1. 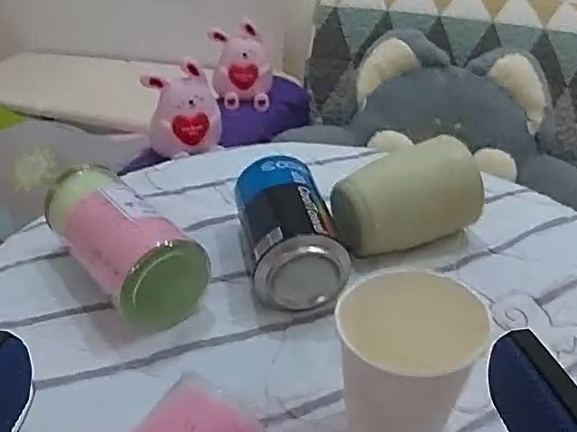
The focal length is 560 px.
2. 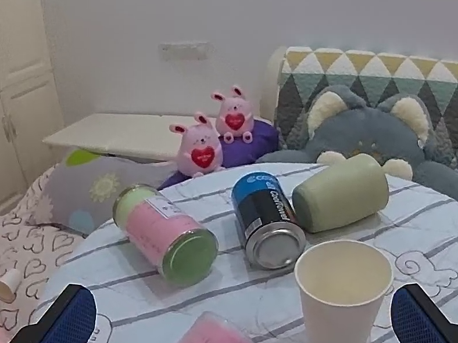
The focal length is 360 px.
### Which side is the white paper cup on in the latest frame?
Right.

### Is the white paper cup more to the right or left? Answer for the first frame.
Right.

